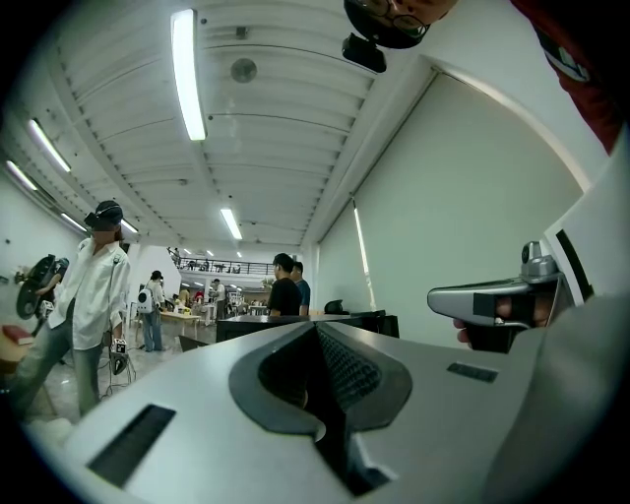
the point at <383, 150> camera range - 149.2 centimeters
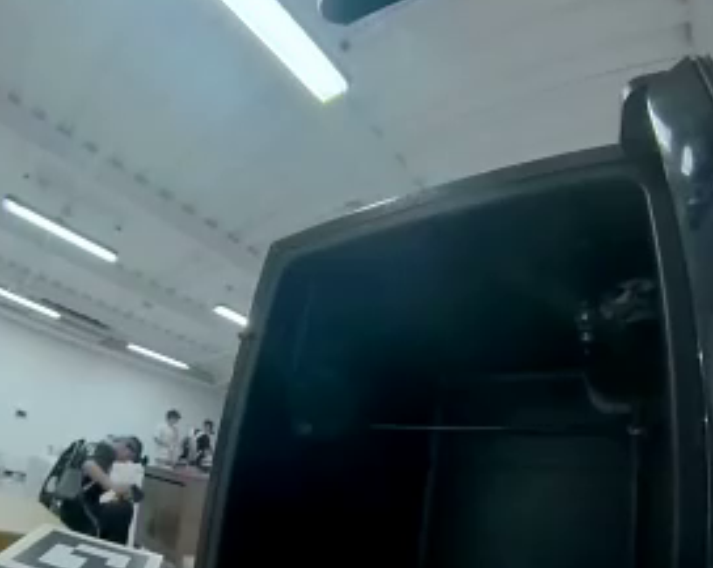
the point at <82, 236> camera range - 383.8 centimeters
